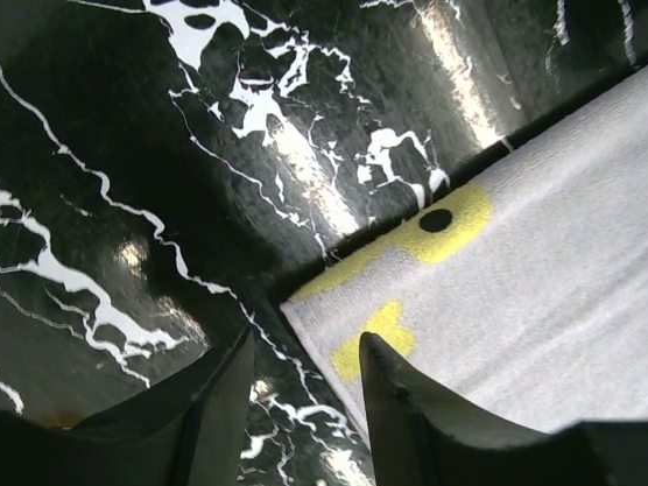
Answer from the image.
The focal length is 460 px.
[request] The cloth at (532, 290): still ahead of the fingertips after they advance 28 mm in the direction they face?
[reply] yep
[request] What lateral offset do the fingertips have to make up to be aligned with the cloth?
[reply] 112 mm to the right
